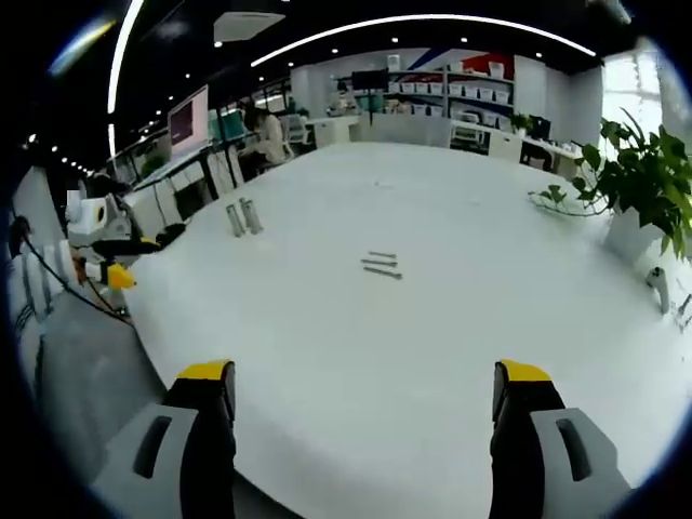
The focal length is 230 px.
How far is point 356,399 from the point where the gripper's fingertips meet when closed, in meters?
0.076

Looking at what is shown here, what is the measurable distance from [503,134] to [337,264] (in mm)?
2857

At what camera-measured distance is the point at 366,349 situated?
0.706 ft

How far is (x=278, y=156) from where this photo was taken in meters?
2.213

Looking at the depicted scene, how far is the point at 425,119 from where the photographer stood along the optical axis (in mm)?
921

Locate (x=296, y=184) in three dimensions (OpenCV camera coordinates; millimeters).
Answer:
(-177, -231, 623)

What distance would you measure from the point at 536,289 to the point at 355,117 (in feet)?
13.471

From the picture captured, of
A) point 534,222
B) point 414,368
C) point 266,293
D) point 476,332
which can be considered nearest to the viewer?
point 414,368

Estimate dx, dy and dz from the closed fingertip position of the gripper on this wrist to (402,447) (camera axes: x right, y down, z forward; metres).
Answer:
(0.032, 0.085, 0.011)

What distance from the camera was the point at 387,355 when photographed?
0.208m

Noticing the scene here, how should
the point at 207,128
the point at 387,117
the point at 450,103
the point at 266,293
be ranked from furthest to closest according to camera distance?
1. the point at 450,103
2. the point at 387,117
3. the point at 207,128
4. the point at 266,293

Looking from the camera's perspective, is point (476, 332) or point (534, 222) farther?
point (534, 222)

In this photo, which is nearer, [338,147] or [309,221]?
[309,221]

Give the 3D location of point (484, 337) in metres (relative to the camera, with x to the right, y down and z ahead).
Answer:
(0.135, 0.079, 0.207)

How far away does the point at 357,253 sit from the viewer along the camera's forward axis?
1.107 feet

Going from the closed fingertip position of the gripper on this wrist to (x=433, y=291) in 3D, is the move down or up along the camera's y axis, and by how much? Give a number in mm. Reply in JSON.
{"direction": "up", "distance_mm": 28}

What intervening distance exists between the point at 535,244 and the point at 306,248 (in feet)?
1.323

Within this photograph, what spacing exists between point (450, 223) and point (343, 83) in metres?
5.180

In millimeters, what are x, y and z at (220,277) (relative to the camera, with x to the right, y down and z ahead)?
(-221, 22, 320)

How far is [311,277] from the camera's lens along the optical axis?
0.304 m

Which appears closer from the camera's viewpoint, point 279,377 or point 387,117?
point 279,377

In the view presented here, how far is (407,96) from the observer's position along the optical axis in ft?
13.416

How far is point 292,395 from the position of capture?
18.0cm

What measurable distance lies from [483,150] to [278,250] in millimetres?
4275

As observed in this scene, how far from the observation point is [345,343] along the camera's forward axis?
222mm

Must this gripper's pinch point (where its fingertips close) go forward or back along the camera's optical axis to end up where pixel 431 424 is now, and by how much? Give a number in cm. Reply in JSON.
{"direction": "forward", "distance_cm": 2.3}

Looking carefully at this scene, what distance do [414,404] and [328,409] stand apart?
75 mm
